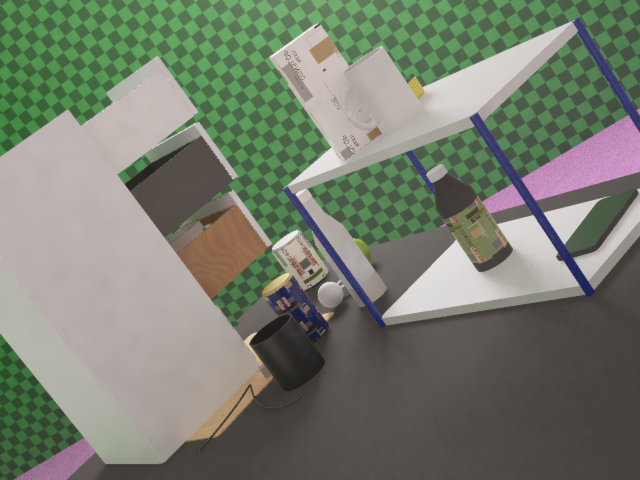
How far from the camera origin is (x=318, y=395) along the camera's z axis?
1744mm

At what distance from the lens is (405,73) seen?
4.83m

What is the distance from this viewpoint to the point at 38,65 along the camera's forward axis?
5.06 metres

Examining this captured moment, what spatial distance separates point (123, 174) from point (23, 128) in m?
0.51

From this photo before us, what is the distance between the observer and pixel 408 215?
16.593ft

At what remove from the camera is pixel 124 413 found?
1.90 meters

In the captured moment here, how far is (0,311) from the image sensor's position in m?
1.99

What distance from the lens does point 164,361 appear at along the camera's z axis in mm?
1952

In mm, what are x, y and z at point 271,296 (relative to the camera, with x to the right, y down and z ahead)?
(-85, 99, 1959)

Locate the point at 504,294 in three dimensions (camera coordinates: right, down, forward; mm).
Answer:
(261, 77, 1587)

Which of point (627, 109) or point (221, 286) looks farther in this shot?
point (221, 286)

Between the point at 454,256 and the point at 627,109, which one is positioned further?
the point at 454,256

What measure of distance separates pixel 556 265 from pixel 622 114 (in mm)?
3392

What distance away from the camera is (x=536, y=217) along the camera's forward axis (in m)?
1.42

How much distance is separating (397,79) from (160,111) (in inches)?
24.00

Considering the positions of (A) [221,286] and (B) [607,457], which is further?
(A) [221,286]

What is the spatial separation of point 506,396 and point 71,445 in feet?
15.51
